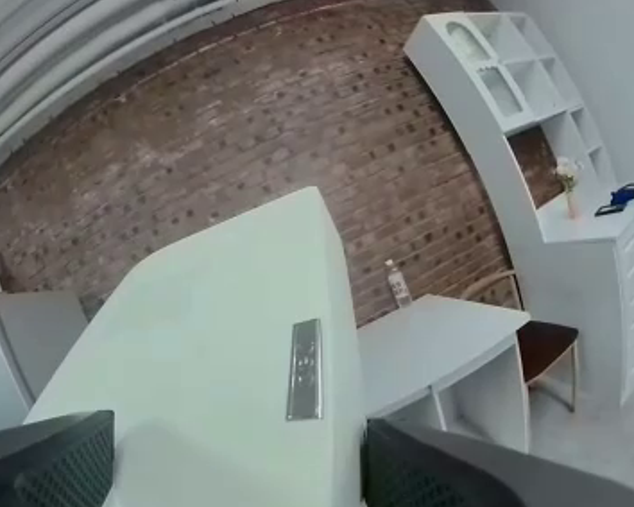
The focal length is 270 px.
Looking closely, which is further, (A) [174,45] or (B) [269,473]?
(A) [174,45]

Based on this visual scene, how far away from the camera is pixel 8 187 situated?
0.962 m

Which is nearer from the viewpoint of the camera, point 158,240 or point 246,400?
point 246,400

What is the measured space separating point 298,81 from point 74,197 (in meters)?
1.328

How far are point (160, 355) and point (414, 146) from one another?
155.0 cm

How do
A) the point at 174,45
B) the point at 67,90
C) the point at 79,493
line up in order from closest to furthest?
the point at 79,493 → the point at 67,90 → the point at 174,45

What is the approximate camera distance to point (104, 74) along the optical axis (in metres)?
1.105

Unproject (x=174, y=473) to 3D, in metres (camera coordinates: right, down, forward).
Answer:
(-0.039, 0.067, 0.057)

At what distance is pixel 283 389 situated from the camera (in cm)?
7.8

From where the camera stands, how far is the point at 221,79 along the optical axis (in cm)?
125.1

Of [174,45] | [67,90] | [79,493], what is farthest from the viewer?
[174,45]

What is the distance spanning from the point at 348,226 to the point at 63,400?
127.0cm

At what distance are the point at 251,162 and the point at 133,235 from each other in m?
0.679

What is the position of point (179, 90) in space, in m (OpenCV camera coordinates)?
(-0.654, -0.884, 1.208)

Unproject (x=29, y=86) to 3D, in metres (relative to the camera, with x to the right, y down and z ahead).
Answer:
(-1.363, -0.962, 0.794)

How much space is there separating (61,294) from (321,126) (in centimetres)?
149.1

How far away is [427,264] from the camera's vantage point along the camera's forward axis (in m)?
1.373

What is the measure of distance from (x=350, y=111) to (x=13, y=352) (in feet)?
5.795

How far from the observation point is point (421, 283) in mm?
1361

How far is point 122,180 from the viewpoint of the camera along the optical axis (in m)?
1.120

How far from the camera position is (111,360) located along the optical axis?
0.094 m

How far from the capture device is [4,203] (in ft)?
3.118

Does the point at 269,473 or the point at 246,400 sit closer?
the point at 269,473
